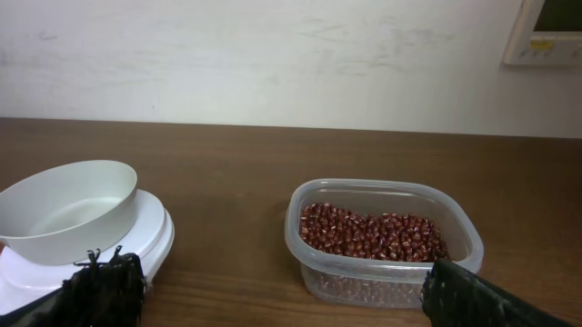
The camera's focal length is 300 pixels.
| forward distance from the gripper tips along the gripper's pointing direction to the bowl @ x=67, y=208 | 195 mm |
| the bowl @ x=67, y=208 left-right offset from the fingertips | 242 mm to the left |
